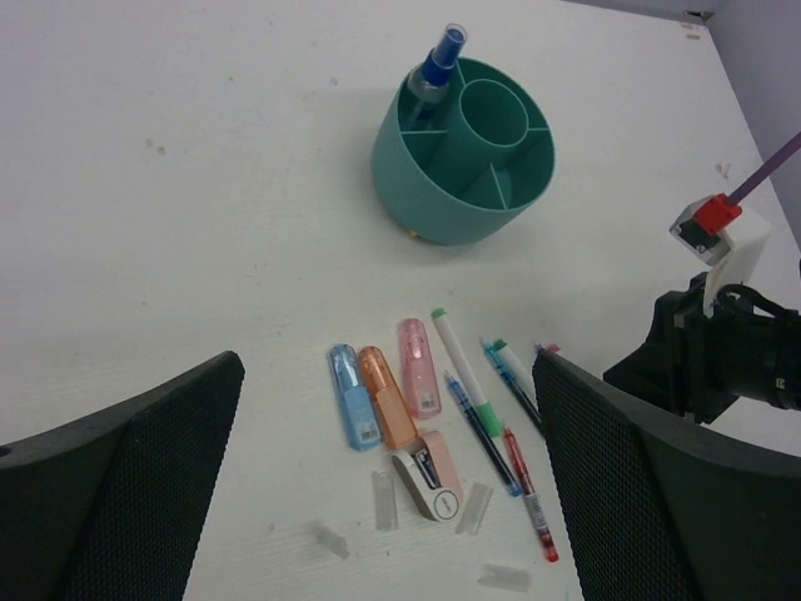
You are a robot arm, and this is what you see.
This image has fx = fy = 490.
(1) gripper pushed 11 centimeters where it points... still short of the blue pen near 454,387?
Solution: Yes.
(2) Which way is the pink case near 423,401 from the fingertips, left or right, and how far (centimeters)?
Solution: Right by 2.2 centimeters.
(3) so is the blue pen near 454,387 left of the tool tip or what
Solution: No.
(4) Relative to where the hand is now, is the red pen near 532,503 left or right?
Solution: Right.
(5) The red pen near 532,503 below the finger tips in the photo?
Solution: Yes.
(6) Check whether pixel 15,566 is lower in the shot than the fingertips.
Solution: Yes.
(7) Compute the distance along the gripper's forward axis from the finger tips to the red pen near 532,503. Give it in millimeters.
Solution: About 70 millimeters.
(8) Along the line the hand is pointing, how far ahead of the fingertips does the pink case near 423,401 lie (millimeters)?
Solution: About 129 millimeters.
